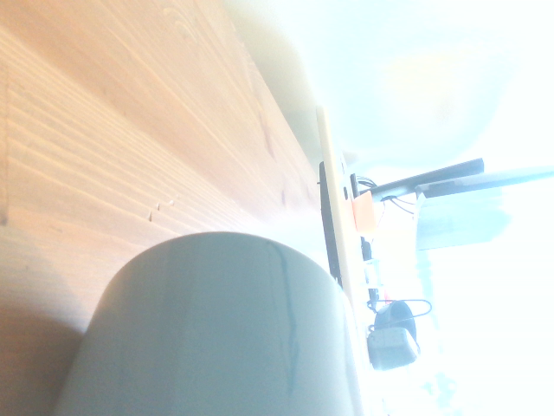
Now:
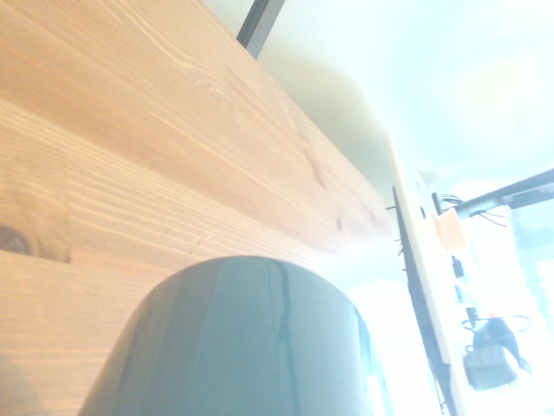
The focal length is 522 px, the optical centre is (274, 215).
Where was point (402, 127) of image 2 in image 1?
[334, 104]
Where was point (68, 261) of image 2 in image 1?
[4, 222]
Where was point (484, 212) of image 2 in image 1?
[395, 198]
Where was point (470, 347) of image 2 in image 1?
[372, 326]
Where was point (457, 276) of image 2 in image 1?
[365, 257]
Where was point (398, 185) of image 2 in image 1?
[328, 163]
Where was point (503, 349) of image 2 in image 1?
[405, 331]
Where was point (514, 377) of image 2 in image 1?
[414, 358]
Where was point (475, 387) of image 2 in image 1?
[375, 366]
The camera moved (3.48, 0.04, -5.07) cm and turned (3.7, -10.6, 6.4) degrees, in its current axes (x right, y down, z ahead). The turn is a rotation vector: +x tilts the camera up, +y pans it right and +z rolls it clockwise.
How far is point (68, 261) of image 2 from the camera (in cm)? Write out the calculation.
Same point in image 1: (4, 222)
Lens distortion: small
Without the rotation = (4, 222) rotated by (-3.7, 10.6, -6.4) degrees = (120, 277)
Disparity in x = 120 − 68 = 52 px
Pixels from centre = 120 − 274 = -154 px
Depth = (focal length × move right − pixels from centre × move ahead) ÷ disparity = (522 × 3.48 − (-154) × (-5.07)) ÷ 52 = (1816.56 − 780.78) ÷ 52 = 1035.78 ÷ 52 = 19.9 cm
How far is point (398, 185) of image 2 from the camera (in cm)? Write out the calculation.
Same point in image 1: (328, 163)
Lens distortion: small
Without the rotation = (328, 163) rotated by (-3.7, 10.6, -6.4) degrees = (423, 184)
Disparity in x = 423 − 398 = 25 px
Pixels from centre = 423 − 274 = 149 px
Depth = (focal length × move right − pixels from centre × move ahead) ÷ disparity = (522 × 3.48 − 149 × (-5.07)) ÷ 25 = (1816.56 − (-755.43)) ÷ 25 = 2571.99 ÷ 25 = 102.9 cm
